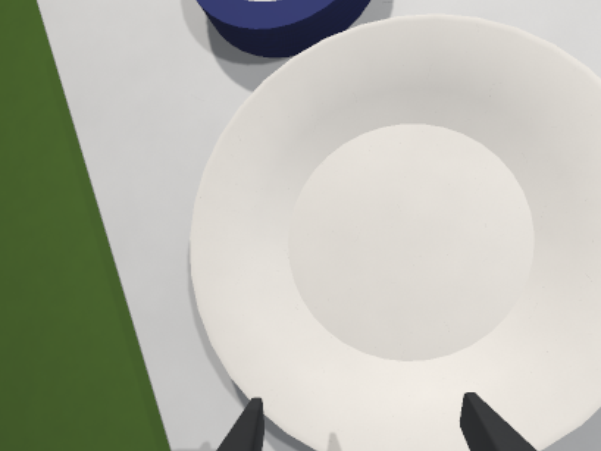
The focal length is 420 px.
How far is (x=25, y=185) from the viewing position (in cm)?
137.5

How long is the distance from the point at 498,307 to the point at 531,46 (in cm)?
11.4

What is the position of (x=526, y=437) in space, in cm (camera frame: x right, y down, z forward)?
(8.7, 8.2, 15.2)

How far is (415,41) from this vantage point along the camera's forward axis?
0.667 feet

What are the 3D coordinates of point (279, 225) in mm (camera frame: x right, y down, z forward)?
(-10, 1, 216)

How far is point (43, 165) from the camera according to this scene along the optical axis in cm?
137.4

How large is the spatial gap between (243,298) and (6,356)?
1392 millimetres

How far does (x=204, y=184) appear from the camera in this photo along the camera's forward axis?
0.212 m

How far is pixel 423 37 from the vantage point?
0.202 m

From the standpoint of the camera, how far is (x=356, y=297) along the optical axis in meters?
0.199

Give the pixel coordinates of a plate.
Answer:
(429,241)

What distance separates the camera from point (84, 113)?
0.273 meters

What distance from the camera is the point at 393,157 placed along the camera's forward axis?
8.27 inches

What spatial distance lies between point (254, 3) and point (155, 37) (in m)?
0.078

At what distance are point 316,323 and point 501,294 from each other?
86 millimetres
